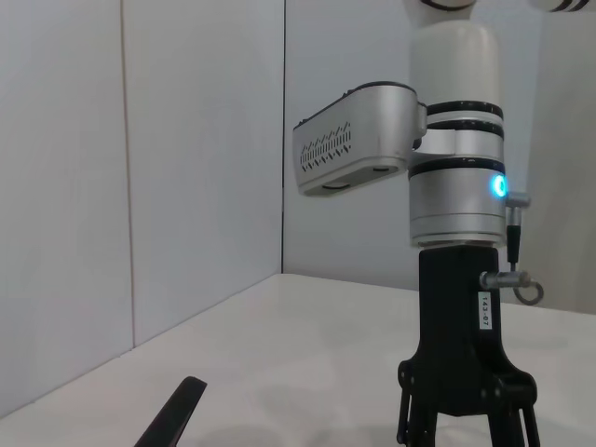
How far is the point at (265, 116) from me, looking through this camera? Roughly is fine.
=> ~0.92 meters
How far from the camera would you say the point at (329, 422) is? Roughly is fine.
=> ~0.50 meters
How far from the point at (461, 236) is the point at (573, 239)? Roughly is fine.
=> ~0.79 meters
Estimate the distance that separates the point at (542, 152) and the point at (371, 413). Roughly is fine.
=> ~0.68 meters
Estimate depth: the point at (461, 236). Roughly is fine.
=> ~0.33 meters
Tell me how far into the scene the point at (542, 152) sits, measured from the camera. Roughly is fine.
=> ~1.00 meters
Check the photo: how much farther is the point at (573, 239) than the point at (256, 47)? Roughly is fine.
=> ~0.13 meters
What's the range from the camera to the point at (371, 413)? Roughly is fine.
=> ~0.52 meters
